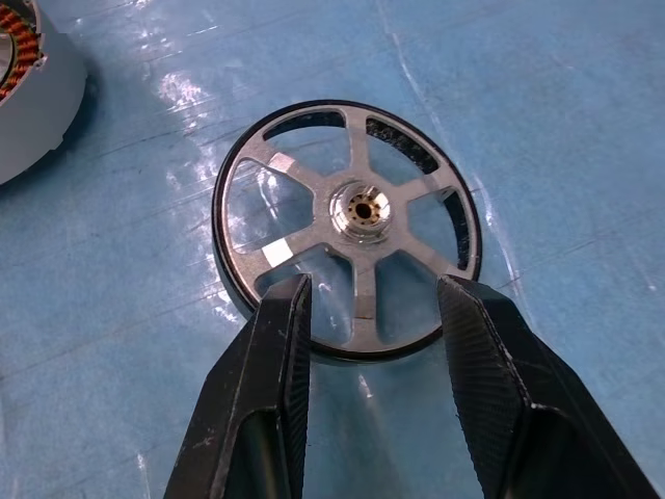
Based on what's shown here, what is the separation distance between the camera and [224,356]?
0.229 feet

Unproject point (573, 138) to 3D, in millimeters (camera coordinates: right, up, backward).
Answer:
(96, 45, -160)

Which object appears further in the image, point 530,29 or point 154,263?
point 530,29

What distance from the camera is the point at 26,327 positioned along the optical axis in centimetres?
12.6

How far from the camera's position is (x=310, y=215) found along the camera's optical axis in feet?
0.46

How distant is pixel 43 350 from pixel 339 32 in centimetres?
16.6

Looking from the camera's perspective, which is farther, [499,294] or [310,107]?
[310,107]

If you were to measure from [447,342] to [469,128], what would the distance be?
102 mm

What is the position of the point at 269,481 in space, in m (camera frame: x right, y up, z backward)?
(-0.009, -0.035, -0.062)

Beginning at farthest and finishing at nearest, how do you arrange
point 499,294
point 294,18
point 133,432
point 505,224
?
1. point 294,18
2. point 505,224
3. point 133,432
4. point 499,294

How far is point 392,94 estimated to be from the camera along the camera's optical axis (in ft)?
0.55

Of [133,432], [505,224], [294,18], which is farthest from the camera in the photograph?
[294,18]

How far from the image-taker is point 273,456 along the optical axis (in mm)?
62

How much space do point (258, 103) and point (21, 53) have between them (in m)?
0.08

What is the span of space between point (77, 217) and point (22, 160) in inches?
1.01

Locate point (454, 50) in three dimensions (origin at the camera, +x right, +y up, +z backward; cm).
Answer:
(5.4, 8.7, -17.5)

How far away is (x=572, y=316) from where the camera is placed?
13.7cm

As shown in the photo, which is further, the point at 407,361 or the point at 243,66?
the point at 243,66

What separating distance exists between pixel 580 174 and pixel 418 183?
7.1 cm

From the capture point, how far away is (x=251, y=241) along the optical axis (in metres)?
0.14

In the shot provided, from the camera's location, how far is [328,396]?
118 millimetres

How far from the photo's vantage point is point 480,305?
0.08 meters
